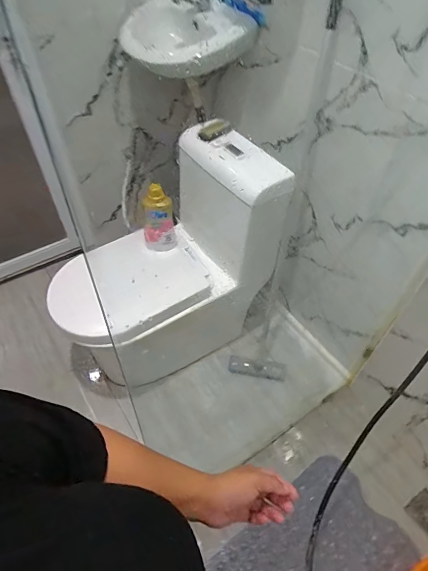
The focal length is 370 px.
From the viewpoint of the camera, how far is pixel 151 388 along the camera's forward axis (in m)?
1.44

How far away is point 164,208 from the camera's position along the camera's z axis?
1135 millimetres

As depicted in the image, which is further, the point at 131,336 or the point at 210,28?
the point at 210,28

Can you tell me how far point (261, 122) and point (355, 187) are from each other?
0.52 metres

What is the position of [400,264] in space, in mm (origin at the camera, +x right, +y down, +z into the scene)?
(531, -58, 1067)

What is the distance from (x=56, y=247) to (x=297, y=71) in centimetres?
129.8

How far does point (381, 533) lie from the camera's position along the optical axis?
1.16 meters

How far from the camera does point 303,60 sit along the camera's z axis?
1.11 metres

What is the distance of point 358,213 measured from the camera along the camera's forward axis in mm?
1094

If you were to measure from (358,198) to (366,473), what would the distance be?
3.151 ft

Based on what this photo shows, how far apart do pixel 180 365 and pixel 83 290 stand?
48.6 centimetres

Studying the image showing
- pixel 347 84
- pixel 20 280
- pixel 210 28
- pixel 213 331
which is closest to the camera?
pixel 347 84

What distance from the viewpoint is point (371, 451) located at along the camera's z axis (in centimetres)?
133.2

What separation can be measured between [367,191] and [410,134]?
7.40 inches

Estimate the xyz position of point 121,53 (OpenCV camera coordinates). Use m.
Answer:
(-0.302, -0.758, 1.227)

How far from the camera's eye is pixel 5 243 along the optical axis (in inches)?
66.49

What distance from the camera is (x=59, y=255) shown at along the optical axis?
1829 millimetres

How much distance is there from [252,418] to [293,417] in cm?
14.9

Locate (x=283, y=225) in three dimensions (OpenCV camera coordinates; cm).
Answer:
(24.4, -21.0, 131.4)

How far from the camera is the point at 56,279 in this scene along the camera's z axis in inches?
48.90

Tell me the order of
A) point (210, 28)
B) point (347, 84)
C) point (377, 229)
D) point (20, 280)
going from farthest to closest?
point (20, 280), point (210, 28), point (377, 229), point (347, 84)

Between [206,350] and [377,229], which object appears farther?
[206,350]

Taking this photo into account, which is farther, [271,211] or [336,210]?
[271,211]
